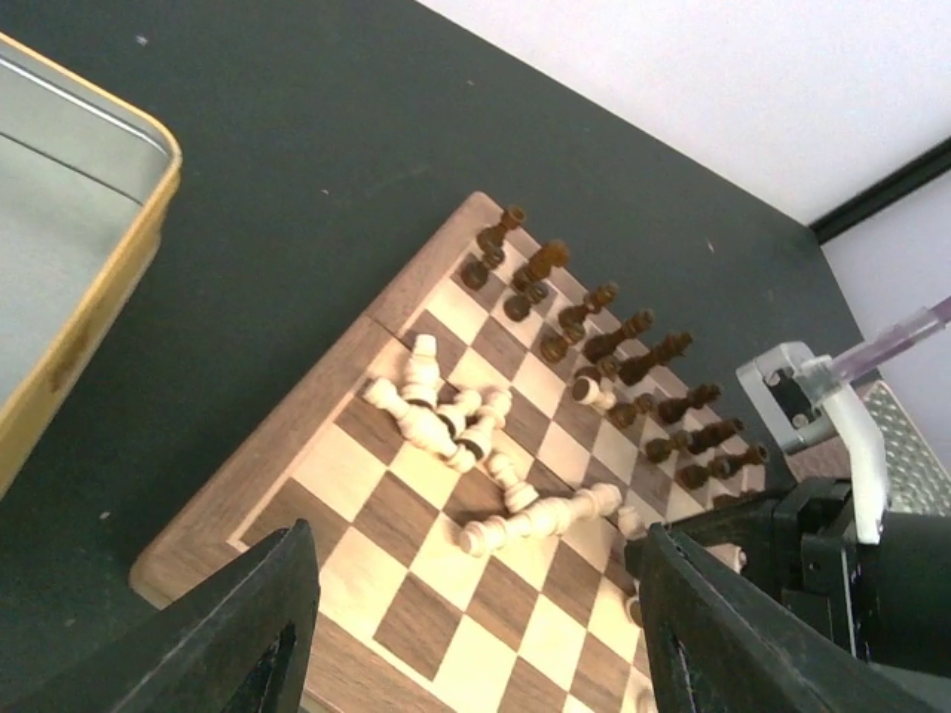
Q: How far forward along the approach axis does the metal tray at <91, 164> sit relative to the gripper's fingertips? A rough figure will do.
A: 182 mm
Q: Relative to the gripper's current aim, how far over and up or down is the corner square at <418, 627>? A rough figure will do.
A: left by 25 mm, then down by 122 mm
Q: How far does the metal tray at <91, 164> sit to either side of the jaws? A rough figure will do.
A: left by 167 mm
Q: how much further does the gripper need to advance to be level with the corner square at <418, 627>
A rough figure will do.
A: 88 mm
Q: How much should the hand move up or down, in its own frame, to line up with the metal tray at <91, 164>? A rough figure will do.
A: up by 41 mm
